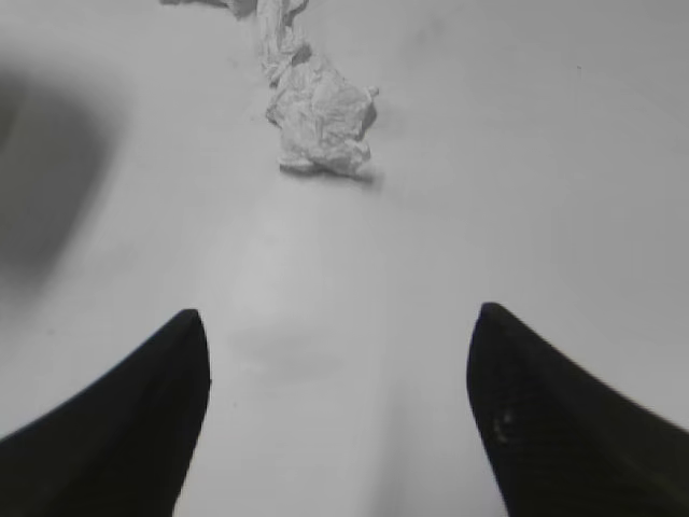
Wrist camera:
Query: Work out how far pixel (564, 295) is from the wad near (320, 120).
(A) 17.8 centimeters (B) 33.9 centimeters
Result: (A) 17.8 centimeters
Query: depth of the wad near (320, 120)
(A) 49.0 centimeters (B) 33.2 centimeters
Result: (B) 33.2 centimeters
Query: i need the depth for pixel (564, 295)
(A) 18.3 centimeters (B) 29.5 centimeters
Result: (B) 29.5 centimeters
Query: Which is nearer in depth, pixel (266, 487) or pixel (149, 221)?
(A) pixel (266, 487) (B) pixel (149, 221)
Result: (A) pixel (266, 487)
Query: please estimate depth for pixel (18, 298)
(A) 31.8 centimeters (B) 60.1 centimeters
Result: (A) 31.8 centimeters
